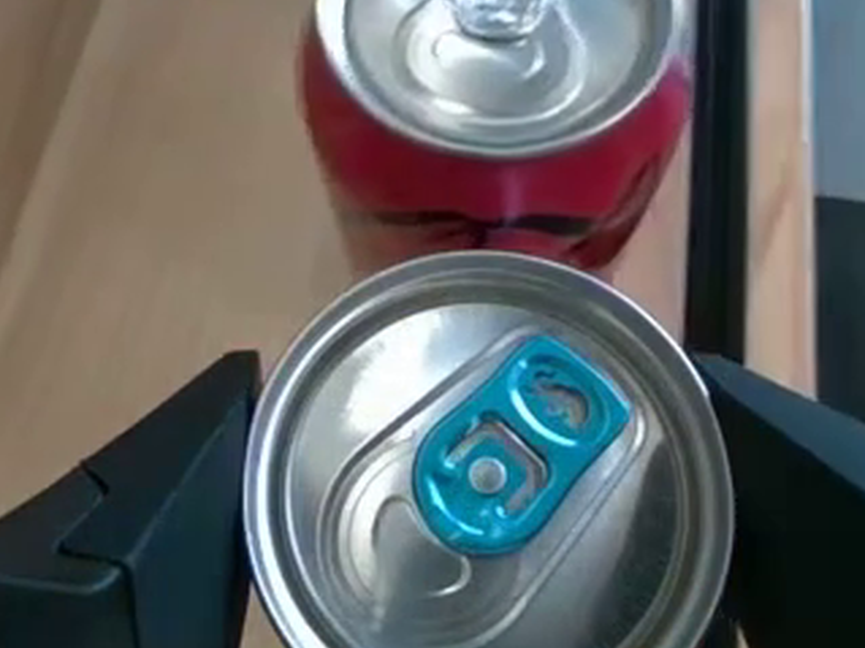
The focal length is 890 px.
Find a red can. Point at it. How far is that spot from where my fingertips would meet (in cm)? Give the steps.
Where the fingertips would meet: at (495, 391), depth ≈ 10.9 cm
Red can: at (494, 88), depth ≈ 13.1 cm
Ahead = object depth - fingertip depth = 13.1 - 10.9 = 2.2 cm
Right of the fingertips ≈ 0.2 cm
Down from the fingertips ≈ -4.1 cm
Straight-line distance = √(ahead² + right² + down²) = √(2.2² + 0.2² + (-4.1)²) = 4.7 cm
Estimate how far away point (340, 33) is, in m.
0.135
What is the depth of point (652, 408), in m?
0.099
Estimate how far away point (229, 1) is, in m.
0.300
